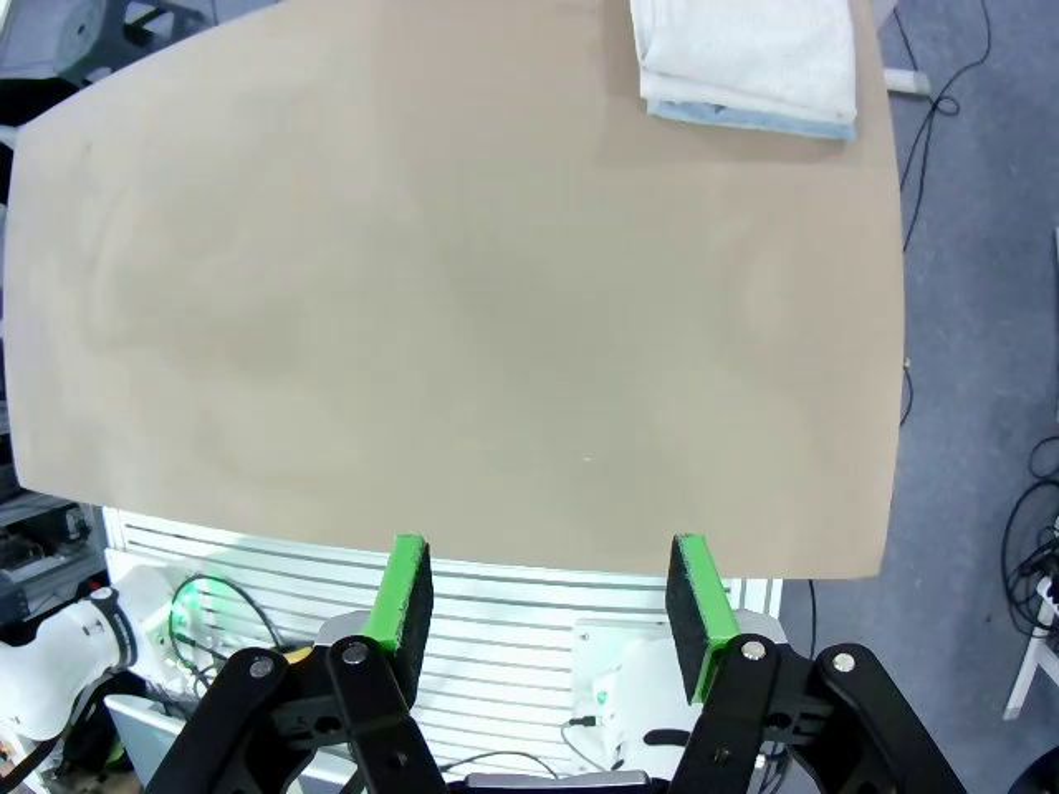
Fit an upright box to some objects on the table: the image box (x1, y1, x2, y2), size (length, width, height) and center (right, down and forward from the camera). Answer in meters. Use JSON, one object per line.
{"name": "light blue folded cloth", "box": [647, 99, 855, 141], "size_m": [0.178, 0.017, 0.021], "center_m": [0.185, -0.232, 0.439]}

